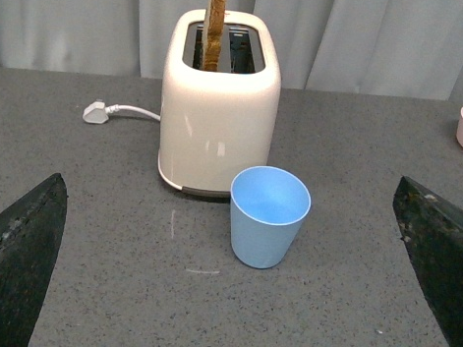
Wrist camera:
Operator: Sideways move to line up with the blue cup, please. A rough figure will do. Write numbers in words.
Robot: eight centimetres right
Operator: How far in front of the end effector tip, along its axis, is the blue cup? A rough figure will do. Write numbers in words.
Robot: twenty-four centimetres
